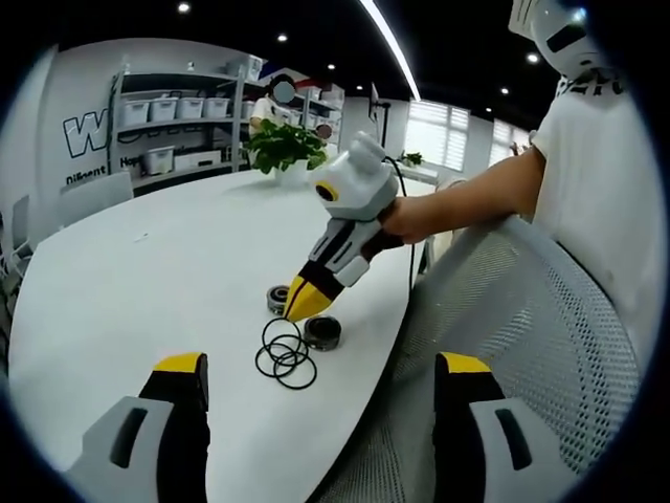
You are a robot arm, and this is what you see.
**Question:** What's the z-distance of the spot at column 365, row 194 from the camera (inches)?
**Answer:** 7.7 inches

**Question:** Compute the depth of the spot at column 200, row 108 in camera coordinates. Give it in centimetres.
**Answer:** 159.3 centimetres

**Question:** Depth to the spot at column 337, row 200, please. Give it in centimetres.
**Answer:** 21.4 centimetres

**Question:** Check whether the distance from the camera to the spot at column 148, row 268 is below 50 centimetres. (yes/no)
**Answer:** yes

